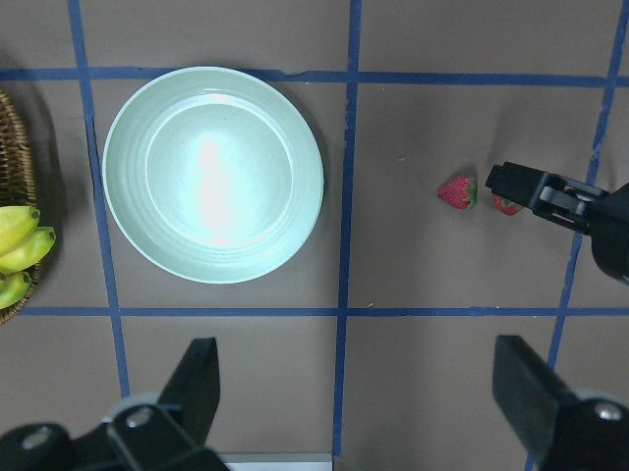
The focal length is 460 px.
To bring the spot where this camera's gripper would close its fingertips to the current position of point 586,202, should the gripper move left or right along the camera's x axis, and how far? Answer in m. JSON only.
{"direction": "right", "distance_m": 0.163}

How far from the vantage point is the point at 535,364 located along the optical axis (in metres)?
0.121

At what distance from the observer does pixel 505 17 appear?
1.312 feet

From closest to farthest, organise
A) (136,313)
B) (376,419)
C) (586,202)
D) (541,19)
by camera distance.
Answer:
(586,202)
(541,19)
(136,313)
(376,419)

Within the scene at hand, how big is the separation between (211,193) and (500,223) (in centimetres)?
28.7

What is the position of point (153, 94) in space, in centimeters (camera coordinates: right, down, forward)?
(-14.4, -12.0, 39.3)

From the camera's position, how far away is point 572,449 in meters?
0.080

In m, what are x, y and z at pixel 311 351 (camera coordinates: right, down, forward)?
(-0.013, 0.129, 0.504)

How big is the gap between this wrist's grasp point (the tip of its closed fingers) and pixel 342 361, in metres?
0.366

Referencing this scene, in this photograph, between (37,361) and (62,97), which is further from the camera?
(37,361)

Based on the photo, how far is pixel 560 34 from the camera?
0.406m

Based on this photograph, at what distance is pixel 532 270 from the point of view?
0.482 metres

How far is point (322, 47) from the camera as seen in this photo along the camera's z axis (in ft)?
1.322

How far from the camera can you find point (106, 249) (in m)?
0.458

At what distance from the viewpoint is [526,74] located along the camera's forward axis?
0.416 m

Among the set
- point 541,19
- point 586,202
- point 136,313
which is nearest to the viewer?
point 586,202

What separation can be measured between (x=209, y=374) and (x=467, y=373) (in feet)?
1.477

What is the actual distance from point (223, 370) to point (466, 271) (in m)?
0.284

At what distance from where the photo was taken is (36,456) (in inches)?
3.43

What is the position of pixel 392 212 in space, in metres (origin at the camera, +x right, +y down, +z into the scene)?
(0.069, -0.022, 0.455)

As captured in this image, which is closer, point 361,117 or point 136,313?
point 361,117

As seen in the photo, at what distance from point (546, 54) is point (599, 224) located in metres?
0.195

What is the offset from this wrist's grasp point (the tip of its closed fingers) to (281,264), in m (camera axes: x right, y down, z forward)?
(-0.051, -0.010, 0.283)

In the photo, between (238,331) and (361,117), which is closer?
(361,117)

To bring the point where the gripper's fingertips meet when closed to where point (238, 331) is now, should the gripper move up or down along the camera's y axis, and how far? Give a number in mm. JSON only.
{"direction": "down", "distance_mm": 65}

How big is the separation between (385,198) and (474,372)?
0.232 m
